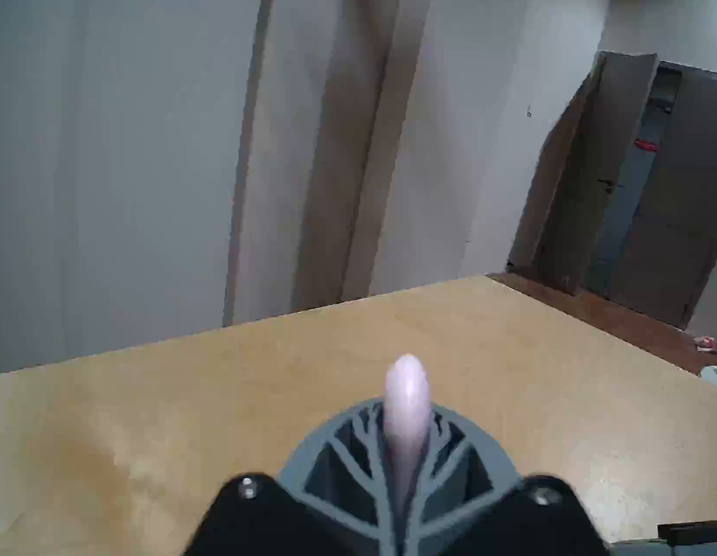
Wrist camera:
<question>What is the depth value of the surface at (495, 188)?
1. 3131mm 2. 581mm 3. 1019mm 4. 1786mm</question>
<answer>1</answer>
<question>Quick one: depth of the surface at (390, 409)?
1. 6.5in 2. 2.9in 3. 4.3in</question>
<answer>3</answer>
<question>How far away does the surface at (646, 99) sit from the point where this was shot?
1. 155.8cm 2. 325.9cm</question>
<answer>2</answer>
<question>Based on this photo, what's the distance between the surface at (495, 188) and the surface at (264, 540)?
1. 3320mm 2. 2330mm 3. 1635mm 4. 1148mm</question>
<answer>1</answer>
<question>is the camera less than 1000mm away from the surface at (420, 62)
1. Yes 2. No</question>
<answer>2</answer>
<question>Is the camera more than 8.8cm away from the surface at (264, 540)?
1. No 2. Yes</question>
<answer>1</answer>
